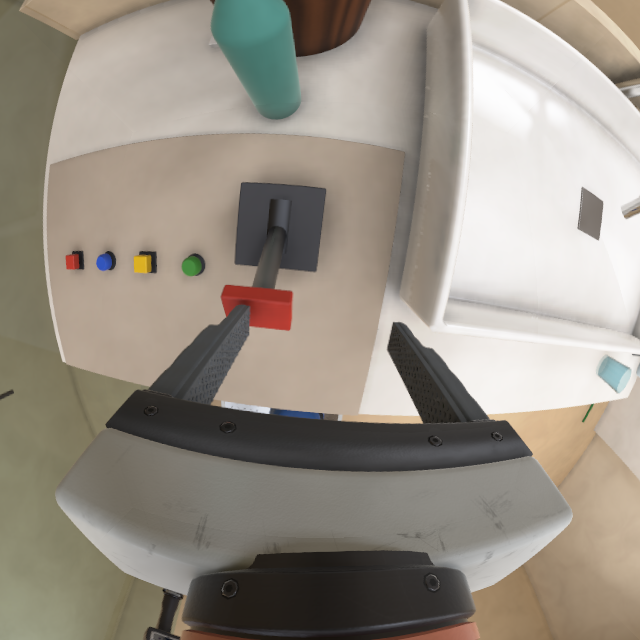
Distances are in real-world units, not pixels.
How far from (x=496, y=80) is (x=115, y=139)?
0.58 meters

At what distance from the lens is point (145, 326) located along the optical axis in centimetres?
37.7

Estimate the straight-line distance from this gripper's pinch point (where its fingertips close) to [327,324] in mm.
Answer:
171

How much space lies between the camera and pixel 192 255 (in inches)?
13.45

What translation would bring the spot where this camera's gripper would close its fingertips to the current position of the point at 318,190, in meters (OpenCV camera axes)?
(-0.002, -0.138, 0.053)

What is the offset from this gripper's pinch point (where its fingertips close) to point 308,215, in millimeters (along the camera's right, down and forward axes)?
(-12, -113, 62)

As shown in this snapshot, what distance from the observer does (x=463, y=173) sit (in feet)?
0.67

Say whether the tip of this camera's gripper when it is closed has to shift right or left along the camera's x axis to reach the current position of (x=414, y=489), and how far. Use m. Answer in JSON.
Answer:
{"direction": "right", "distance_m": 0.021}

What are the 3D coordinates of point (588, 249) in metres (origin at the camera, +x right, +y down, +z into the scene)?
(0.490, -0.129, 0.325)

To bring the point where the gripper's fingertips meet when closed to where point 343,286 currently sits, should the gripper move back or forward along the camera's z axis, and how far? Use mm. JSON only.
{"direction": "forward", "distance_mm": 152}

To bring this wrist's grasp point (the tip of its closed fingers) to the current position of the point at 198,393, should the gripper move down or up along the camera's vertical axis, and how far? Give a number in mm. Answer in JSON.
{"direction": "down", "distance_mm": 25}

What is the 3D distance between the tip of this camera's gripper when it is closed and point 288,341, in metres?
0.19

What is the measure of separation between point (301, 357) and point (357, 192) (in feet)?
0.78

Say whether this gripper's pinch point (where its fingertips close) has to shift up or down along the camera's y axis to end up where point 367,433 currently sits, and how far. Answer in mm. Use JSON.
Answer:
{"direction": "down", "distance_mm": 26}

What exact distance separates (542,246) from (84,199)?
73.4 centimetres

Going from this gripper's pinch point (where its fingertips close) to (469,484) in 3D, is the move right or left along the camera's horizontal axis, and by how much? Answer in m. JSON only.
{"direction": "right", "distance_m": 0.037}

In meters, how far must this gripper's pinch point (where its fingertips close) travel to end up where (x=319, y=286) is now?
0.16

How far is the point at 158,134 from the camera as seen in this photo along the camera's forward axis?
283 mm

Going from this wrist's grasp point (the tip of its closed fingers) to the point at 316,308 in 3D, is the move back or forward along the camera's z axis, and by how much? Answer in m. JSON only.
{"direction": "forward", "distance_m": 0.162}

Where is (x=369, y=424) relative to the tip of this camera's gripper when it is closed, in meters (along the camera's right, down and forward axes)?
(0.014, 0.024, -0.132)
